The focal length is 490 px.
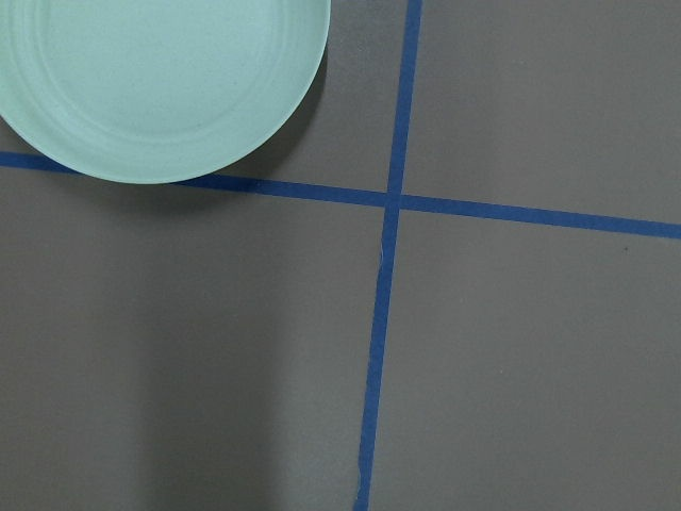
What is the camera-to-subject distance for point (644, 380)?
353mm

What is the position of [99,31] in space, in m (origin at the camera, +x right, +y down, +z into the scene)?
(-0.162, -0.149, 0.329)

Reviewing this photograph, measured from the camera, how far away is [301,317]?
1.122 ft

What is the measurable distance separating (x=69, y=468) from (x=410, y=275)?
0.270 metres

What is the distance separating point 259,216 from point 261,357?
0.320 feet

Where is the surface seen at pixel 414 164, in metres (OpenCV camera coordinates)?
(0.052, -0.063, 0.344)

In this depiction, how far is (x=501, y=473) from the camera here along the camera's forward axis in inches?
13.74

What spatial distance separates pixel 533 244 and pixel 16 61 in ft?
1.205

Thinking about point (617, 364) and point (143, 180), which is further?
point (617, 364)

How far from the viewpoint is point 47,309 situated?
0.335 m

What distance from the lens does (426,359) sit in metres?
0.346

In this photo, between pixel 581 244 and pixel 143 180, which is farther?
pixel 581 244

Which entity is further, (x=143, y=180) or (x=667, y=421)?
(x=667, y=421)

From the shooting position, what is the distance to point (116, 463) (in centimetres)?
33.8

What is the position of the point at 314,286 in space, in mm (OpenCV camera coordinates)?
(-18, 23, 342)

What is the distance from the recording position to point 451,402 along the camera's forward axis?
13.66 inches

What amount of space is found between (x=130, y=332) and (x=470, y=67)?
30.0 cm

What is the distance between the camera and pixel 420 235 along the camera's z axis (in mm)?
345

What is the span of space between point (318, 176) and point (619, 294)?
23.1 centimetres

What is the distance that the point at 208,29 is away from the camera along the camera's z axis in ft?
1.090

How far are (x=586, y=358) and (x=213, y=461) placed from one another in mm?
274
